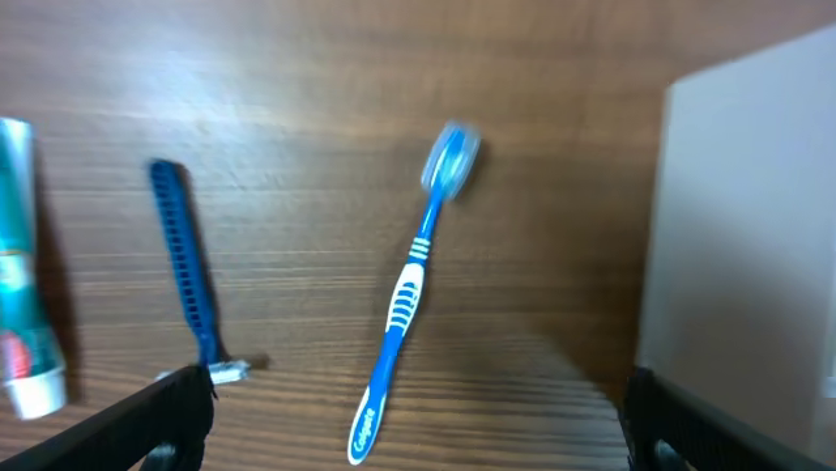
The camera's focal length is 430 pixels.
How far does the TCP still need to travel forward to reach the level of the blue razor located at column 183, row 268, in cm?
11.2cm forward.
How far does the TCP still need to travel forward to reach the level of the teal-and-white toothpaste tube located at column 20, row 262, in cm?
10.0cm forward.
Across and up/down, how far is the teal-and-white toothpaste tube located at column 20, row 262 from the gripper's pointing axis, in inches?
You'd move 7.3in left and 1.0in down.
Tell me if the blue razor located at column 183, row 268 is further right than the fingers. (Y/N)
N
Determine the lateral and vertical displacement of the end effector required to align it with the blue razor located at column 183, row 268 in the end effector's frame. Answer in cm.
It's 11.8cm left and 3.5cm down in the gripper's frame.
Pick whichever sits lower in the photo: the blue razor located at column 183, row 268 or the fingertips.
The fingertips are lower in the photo.
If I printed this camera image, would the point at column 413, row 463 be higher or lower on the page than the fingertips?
In the camera image, the point at column 413, row 463 appears lower than the fingertips.
